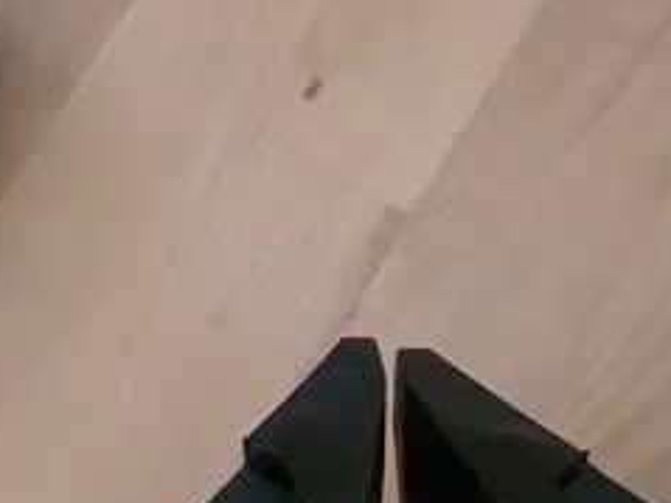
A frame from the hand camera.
The actual distance between pixel (x=661, y=167) and pixel (x=304, y=23) is close to 0.09 m.
The actual distance between pixel (x=35, y=262) and pixel (x=105, y=268) is close to 0.02 m.
The actual distance between pixel (x=551, y=484) and pixel (x=605, y=386) is close to 0.13 m.
Pixel (x=304, y=23) appears at a camera distance of 0.23 m.
The distance from the camera to pixel (x=105, y=268) is 0.22 m.
